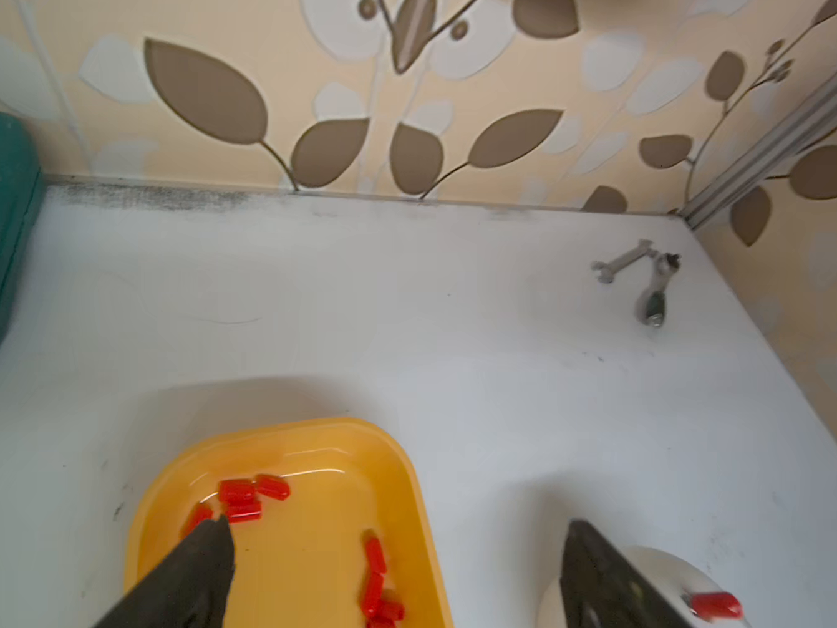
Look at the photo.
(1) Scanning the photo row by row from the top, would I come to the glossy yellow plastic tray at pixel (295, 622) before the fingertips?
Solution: No.
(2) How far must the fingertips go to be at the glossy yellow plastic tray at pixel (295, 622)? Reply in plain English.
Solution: 9.1 inches in a straight line.
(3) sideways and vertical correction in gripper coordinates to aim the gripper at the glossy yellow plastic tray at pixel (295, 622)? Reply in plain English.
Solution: It's 2.5 inches left and 8.0 inches down in the gripper's frame.
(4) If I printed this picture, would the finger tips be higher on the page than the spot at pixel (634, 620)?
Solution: Yes.
